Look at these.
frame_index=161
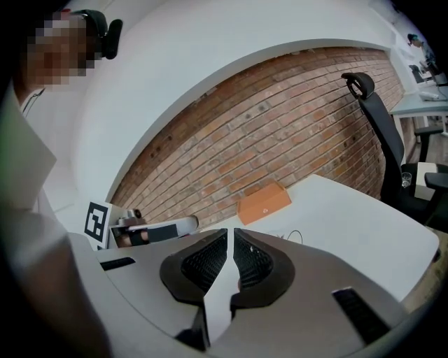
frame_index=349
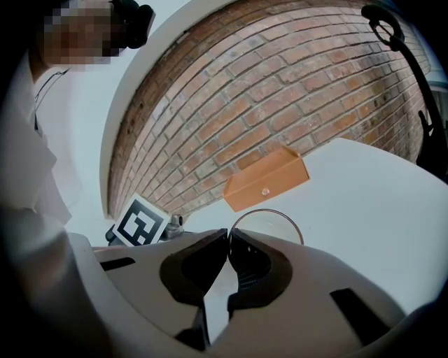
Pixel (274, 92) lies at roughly 27.6 cm from the camera.
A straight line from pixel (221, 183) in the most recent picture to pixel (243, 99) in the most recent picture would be 34.1 cm long.
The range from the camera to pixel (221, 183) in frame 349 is 47.0 cm.
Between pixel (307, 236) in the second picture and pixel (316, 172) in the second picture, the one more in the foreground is pixel (307, 236) in the second picture.
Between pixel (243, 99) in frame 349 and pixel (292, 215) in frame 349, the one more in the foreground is pixel (292, 215) in frame 349.
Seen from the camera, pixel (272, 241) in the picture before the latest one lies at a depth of 7.3 cm.
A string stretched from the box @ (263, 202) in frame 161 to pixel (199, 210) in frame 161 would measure 42.8 cm.
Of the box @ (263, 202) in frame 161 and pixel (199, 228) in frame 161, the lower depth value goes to the box @ (263, 202) in frame 161.
